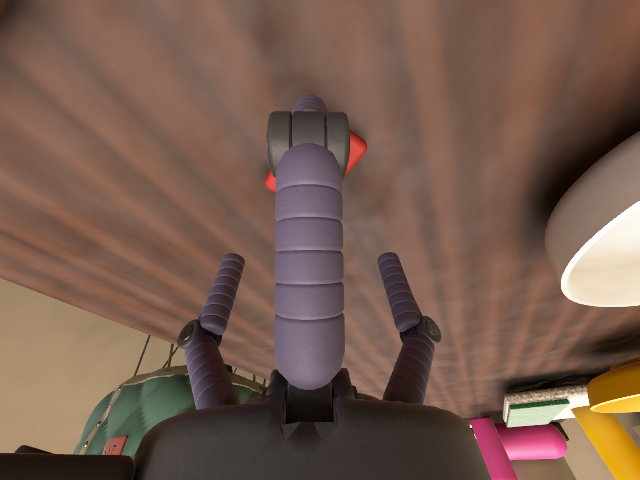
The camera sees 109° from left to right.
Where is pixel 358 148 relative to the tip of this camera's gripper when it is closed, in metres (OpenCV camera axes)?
(0.026, -0.041, -0.005)

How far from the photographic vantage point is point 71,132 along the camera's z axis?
0.127 m

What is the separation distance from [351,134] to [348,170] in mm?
20

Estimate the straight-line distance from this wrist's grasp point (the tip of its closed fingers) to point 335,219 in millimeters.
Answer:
89

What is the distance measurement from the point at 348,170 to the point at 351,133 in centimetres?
2.0

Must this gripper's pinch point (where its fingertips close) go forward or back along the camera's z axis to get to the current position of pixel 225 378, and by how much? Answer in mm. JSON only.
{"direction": "back", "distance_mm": 40}

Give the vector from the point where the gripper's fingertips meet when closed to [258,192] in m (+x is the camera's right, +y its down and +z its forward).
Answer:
(-0.037, -0.023, 0.024)

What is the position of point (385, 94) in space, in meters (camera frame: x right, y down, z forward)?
(0.033, -0.074, 0.118)

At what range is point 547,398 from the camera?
0.457 meters

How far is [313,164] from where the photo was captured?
0.042 metres

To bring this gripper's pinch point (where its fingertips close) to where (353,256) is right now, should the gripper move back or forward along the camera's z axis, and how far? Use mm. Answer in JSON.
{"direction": "forward", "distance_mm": 73}

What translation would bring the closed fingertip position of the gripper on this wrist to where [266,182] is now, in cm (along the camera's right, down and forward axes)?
(-2.8, -2.6, 1.0)

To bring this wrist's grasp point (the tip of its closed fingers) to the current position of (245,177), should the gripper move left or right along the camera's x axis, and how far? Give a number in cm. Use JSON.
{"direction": "left", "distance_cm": 4.3}

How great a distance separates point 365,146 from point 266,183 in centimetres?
6.2

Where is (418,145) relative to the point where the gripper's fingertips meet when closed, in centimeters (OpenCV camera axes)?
(6.3, -4.7, 0.4)

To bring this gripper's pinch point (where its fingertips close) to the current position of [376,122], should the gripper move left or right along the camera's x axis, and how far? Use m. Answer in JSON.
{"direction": "right", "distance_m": 0.036}

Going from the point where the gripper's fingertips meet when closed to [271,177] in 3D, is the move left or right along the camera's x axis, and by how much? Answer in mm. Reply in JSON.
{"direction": "left", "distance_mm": 24}

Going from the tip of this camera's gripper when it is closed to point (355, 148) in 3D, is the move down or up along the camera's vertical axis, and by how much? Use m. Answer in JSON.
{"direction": "up", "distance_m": 0.041}

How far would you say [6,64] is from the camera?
0.106 m

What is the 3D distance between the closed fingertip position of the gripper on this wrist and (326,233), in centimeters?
9.1
